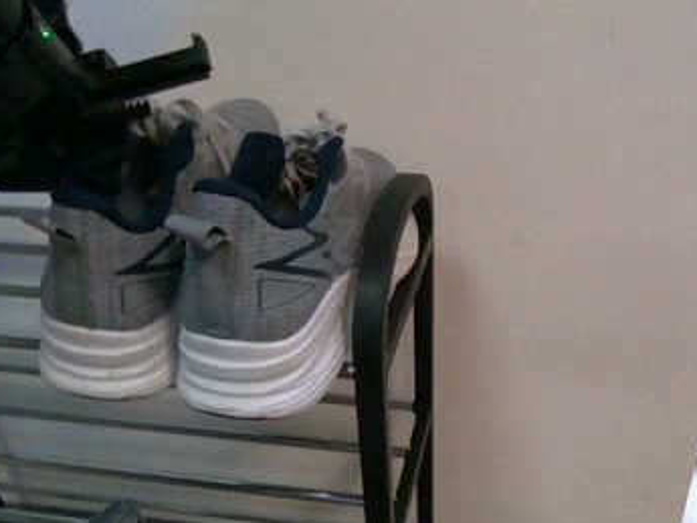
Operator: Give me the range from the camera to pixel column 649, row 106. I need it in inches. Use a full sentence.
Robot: From where the picture was taken, pixel column 649, row 106 is about 21.0 in away.
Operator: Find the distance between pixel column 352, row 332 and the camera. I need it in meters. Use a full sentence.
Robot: Relative to the camera, pixel column 352, row 332 sits at a depth of 0.398 m.
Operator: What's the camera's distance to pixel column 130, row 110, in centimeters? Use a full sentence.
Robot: Along the camera's viewing axis, pixel column 130, row 110 is 37.7 cm out.
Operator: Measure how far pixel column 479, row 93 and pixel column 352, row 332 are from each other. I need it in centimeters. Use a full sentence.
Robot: Measured point to point, pixel column 479, row 93 and pixel column 352, row 332 are 22.8 cm apart.
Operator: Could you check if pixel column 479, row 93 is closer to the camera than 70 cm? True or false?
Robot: true
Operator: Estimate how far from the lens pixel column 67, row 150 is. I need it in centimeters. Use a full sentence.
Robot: Pixel column 67, row 150 is at a depth of 37.1 cm.
